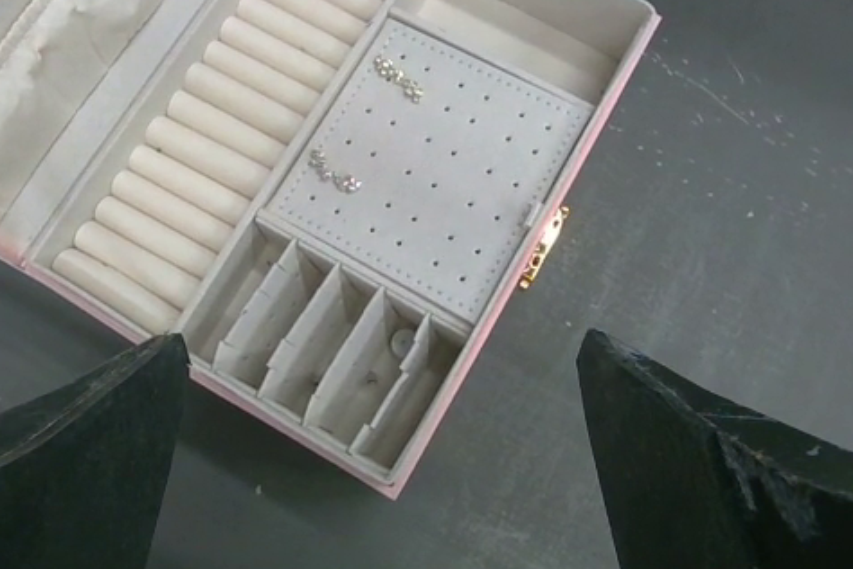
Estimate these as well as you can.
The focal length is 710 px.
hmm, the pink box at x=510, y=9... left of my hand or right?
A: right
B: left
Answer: A
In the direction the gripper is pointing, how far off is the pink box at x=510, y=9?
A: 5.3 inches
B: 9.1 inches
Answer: B
